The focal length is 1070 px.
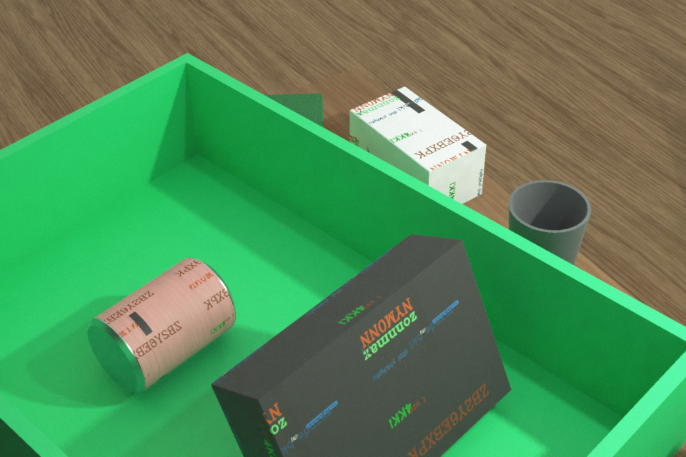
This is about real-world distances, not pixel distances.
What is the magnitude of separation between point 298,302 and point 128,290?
161 millimetres

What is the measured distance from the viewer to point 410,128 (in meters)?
1.093

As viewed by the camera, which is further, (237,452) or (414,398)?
(237,452)

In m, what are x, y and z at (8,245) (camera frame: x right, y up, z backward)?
(-0.321, -0.017, -1.026)

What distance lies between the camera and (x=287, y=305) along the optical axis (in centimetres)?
99.2

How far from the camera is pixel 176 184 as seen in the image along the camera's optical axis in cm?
112.9

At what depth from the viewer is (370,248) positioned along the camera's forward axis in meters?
1.025

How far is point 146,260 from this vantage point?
104.1 centimetres

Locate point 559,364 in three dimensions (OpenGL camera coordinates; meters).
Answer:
(0.184, -0.116, -0.912)

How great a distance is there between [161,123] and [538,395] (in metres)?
0.476

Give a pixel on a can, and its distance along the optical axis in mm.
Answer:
(161, 324), 885 mm

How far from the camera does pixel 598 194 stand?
8.132 feet

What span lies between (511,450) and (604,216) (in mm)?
1633

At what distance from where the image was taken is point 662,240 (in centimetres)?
235.7

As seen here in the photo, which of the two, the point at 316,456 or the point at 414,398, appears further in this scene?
the point at 414,398

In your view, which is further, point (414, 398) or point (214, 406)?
point (214, 406)

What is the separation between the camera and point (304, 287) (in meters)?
1.009

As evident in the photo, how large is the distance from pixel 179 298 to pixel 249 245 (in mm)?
167
